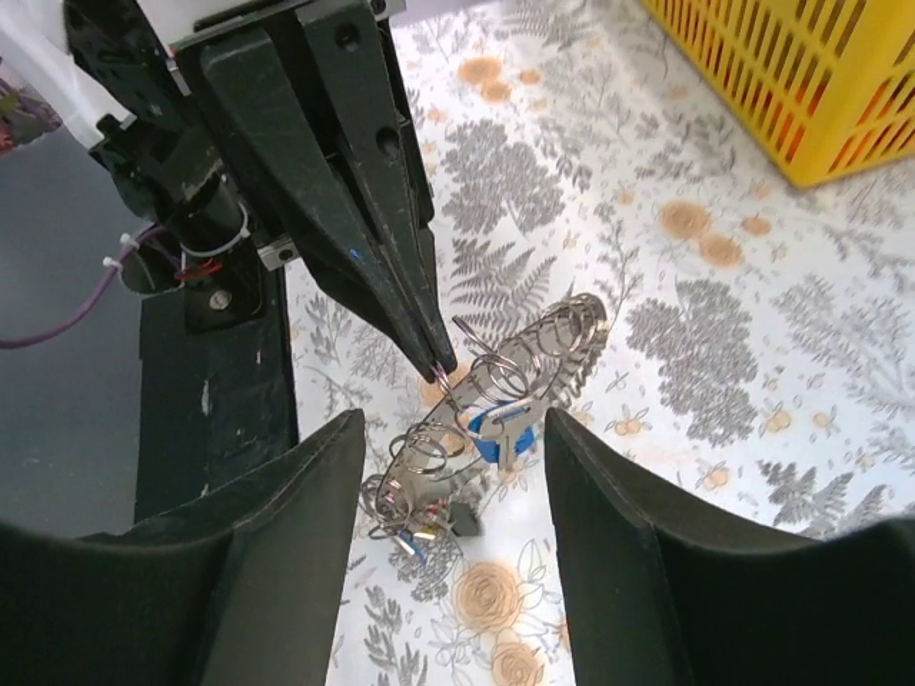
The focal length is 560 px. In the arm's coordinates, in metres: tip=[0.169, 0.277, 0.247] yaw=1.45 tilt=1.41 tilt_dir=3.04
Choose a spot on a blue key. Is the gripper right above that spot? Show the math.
Blue key: at (501, 432)
Spot straight below the gripper: (511, 571)
Error right in the picture ≈ 0.009 m
Error up in the picture ≈ 0.021 m
Picture right, in the arm's axes = (cos(yaw), sin(yaw)) = (cos(1.45), sin(1.45)) = (0.121, 0.993)
Picture up, in the arm's axes = (-sin(yaw), cos(yaw)) = (-0.993, 0.121)
Move = error right × picture right + error up × picture up = 0.009 × (0.121, 0.993) + 0.021 × (-0.993, 0.121) = (-0.020, 0.011) m
Goal = tip + move = (0.169, 0.277) + (-0.020, 0.011) = (0.149, 0.288) m
Distance to move = √((-0.020)² + 0.011²) = 0.023 m
Lined up (within 0.02 m)? 0.023 ≥ 0.02, so no
